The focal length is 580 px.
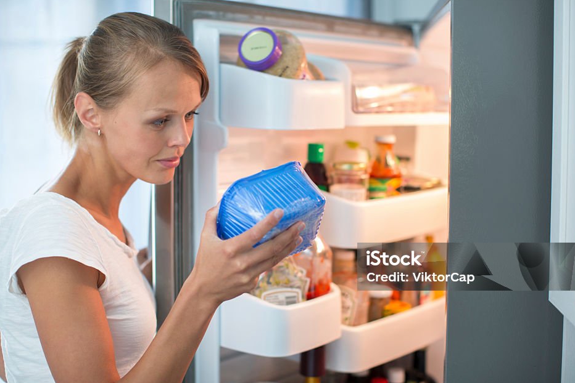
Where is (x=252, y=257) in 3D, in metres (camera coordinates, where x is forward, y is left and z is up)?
(0.66, 0.04, -0.08)

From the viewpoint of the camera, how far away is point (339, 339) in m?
1.13

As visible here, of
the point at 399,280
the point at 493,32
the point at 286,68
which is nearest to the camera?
the point at 493,32

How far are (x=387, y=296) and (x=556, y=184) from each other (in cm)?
55

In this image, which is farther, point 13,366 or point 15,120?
point 15,120

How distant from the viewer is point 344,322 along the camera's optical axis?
1.15 meters

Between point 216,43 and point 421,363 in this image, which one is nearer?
point 216,43

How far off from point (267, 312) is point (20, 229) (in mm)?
412

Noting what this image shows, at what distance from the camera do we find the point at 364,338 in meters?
1.12

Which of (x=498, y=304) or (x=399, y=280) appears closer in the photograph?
(x=498, y=304)

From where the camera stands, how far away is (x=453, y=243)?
31.4 inches

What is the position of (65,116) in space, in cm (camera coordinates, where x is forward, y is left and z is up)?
(95, 36, 12)

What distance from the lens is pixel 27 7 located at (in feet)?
4.29

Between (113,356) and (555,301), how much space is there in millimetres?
574

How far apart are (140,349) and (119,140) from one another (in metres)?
0.33

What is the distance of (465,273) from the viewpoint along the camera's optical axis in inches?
31.3

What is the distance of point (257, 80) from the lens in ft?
3.11

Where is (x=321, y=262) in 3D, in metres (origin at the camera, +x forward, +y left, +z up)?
(1.08, -0.06, -0.13)

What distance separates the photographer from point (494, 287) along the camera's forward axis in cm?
79

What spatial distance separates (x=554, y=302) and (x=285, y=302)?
1.46ft

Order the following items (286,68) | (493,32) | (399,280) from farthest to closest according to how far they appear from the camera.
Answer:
1. (399,280)
2. (286,68)
3. (493,32)

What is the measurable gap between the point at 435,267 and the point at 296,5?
0.85m

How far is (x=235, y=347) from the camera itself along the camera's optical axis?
40.3 inches
